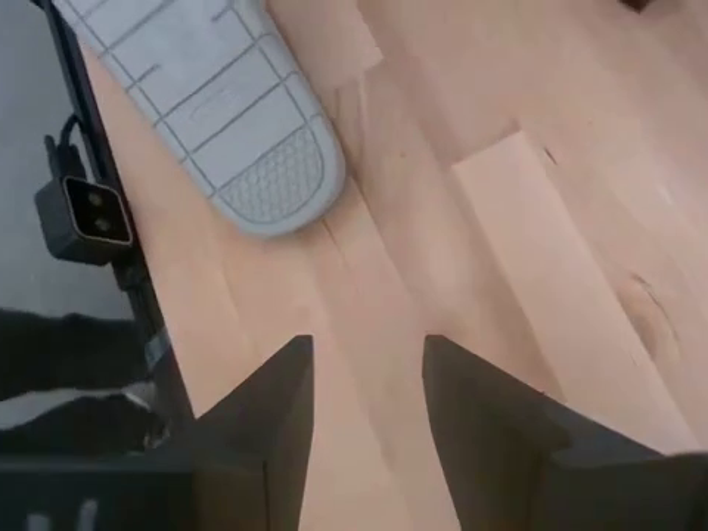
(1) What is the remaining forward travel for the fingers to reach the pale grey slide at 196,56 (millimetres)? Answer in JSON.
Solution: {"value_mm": 188}
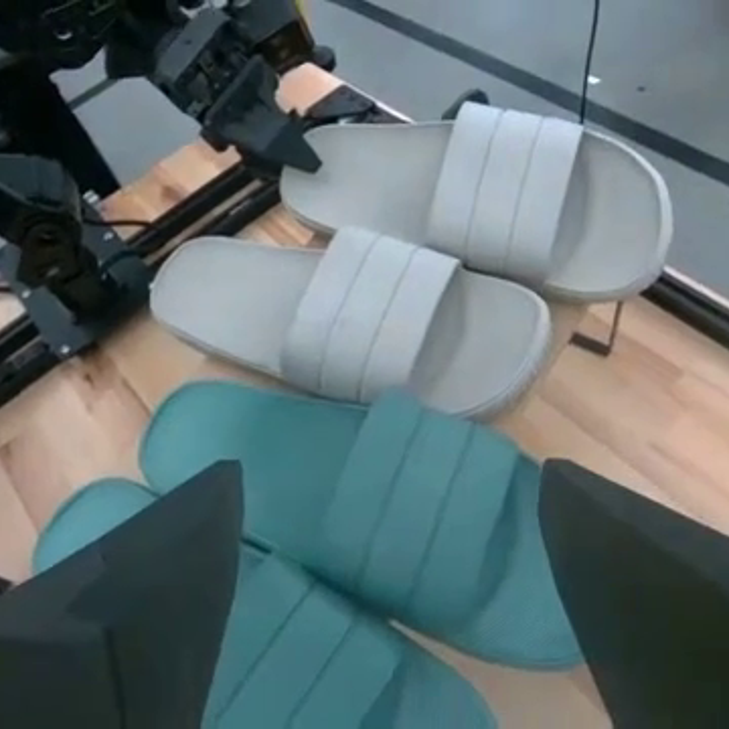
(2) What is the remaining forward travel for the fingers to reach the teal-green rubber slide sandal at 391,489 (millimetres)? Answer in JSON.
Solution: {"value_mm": 167}
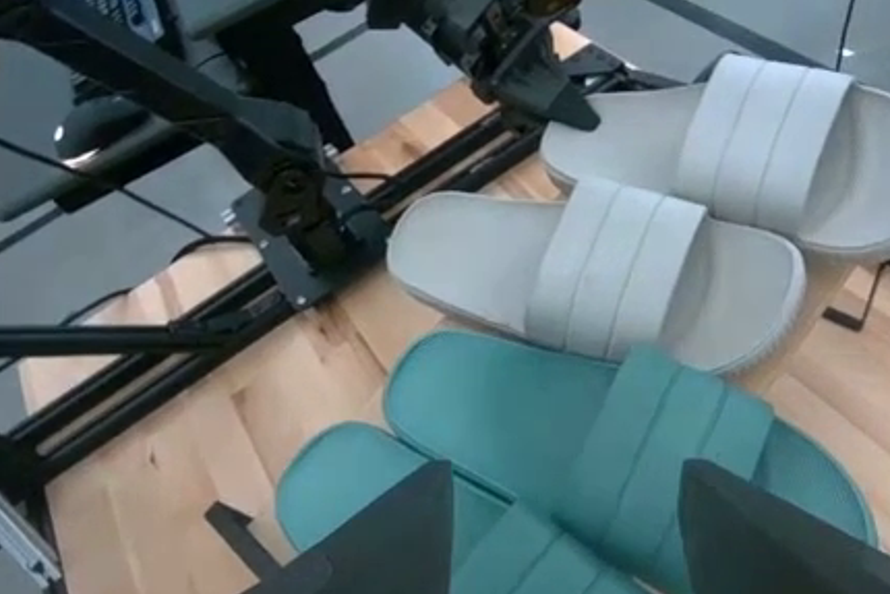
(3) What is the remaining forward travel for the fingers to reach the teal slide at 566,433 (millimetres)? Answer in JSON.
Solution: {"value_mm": 217}
